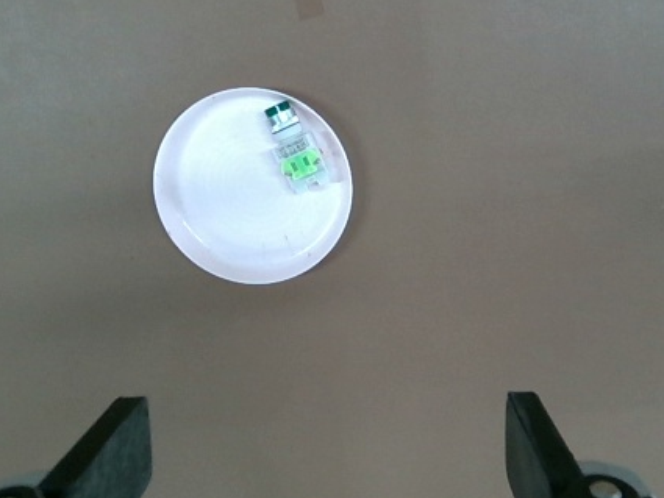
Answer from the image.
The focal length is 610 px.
To point right at the switch at pixel (291,153), I need to shift 6.1cm to the left and 5.1cm up.
To be in line with the plate at pixel (233,234), the fingertips should slide 12.2cm to the left.
The distance between the camera and the switch at pixel (291,153) comes out to 54.1cm.
Depth-wise, along the approach, the plate at pixel (233,234) lies in front of the fingers by 41.8cm.
